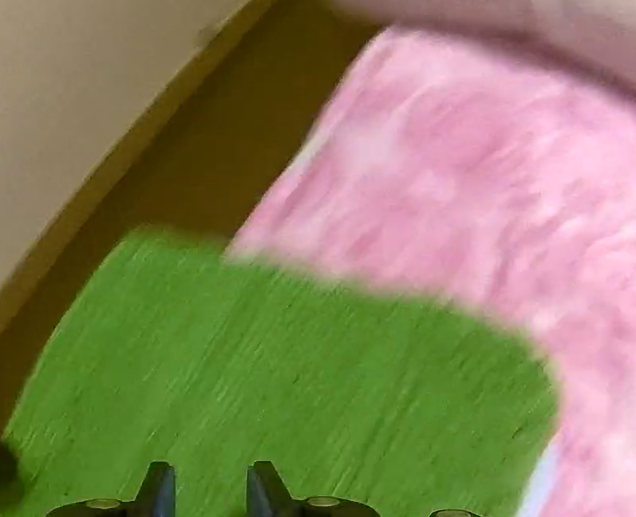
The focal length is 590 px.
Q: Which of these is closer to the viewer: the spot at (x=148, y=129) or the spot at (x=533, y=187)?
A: The spot at (x=533, y=187).
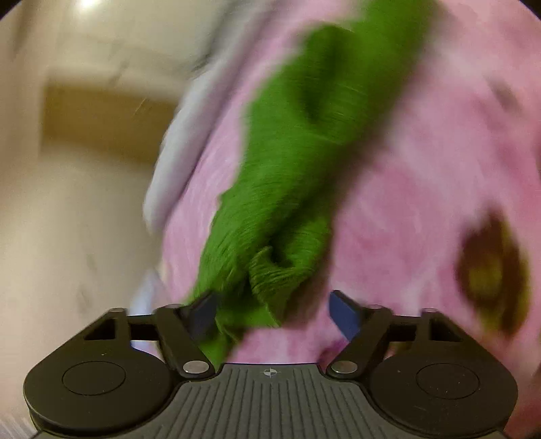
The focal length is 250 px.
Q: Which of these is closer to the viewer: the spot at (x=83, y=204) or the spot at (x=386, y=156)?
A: The spot at (x=386, y=156).
